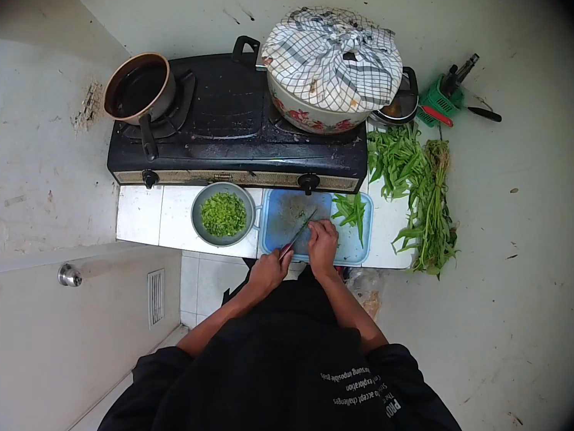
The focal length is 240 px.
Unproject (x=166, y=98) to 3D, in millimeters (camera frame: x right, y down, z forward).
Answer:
(-287, -291, 474)

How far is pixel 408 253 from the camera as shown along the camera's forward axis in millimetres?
662

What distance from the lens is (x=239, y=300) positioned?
471mm

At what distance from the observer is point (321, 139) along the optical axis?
537 mm

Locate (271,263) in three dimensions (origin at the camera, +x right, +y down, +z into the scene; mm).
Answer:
(-36, 113, 546)

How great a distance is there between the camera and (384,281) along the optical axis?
1.03 metres

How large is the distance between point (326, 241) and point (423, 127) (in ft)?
1.85

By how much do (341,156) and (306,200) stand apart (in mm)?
156

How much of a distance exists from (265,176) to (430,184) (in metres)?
0.50

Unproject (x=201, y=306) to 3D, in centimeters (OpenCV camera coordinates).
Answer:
(-57.5, 61.9, 145.2)

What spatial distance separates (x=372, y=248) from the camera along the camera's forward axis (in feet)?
2.17

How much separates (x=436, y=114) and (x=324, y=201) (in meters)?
0.47

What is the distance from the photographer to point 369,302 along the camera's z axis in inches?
42.09

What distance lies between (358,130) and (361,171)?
10.3cm

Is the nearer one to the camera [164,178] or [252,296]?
[252,296]

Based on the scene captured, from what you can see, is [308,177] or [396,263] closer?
[308,177]

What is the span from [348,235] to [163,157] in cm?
53.9

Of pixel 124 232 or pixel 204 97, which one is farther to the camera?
pixel 124 232

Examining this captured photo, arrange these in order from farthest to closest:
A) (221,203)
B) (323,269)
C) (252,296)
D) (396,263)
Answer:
1. (396,263)
2. (221,203)
3. (323,269)
4. (252,296)

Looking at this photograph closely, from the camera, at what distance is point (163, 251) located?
1193 millimetres

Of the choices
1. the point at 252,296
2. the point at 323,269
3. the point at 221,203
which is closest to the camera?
the point at 252,296

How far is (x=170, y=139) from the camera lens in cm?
51.8

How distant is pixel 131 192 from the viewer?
2.074 ft
